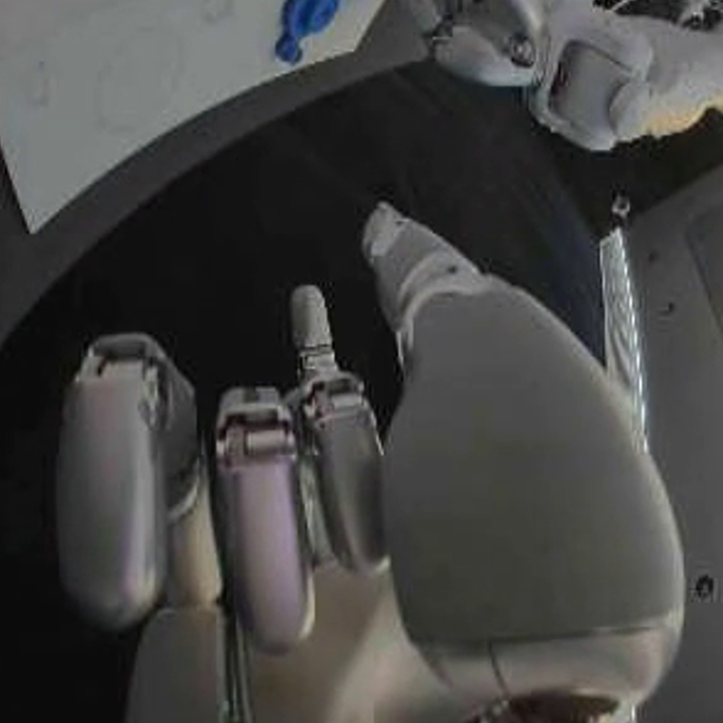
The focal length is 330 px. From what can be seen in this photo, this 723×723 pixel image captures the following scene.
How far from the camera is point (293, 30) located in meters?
0.227

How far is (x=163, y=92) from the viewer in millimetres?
181

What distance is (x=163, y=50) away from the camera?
153 millimetres

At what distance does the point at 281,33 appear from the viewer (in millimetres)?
235
